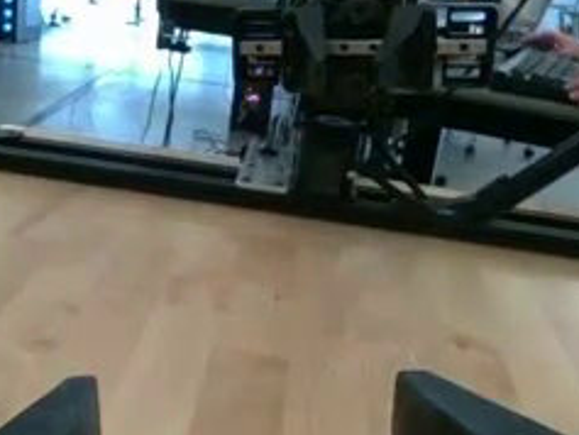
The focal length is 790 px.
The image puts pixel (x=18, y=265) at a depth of 55cm.
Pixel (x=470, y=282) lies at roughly 66cm from the camera.
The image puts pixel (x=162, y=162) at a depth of 80cm.
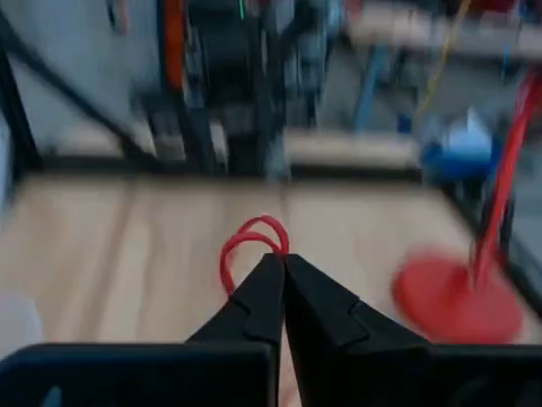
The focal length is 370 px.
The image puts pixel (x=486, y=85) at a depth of 366cm.
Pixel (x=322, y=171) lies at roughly 67cm from the camera.
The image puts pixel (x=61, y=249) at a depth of 46cm.
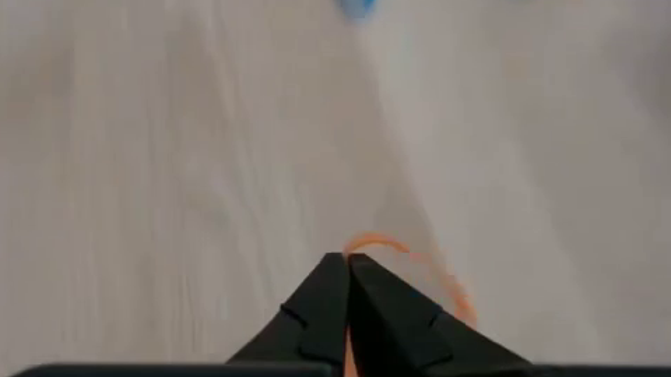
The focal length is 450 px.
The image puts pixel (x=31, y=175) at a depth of 18cm.
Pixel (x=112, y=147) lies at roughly 19cm from the camera.
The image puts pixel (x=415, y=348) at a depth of 6cm.
